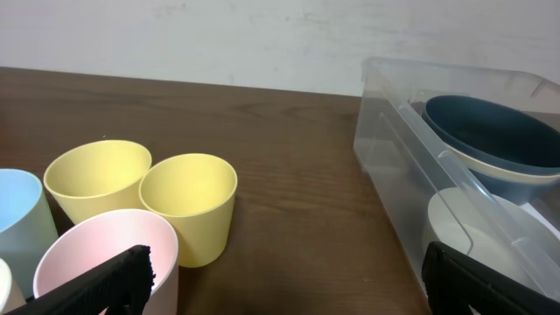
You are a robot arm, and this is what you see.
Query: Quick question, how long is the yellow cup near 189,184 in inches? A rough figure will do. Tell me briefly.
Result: That's around 4 inches.
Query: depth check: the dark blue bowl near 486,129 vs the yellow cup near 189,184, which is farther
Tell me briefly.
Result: The dark blue bowl is the more distant one.
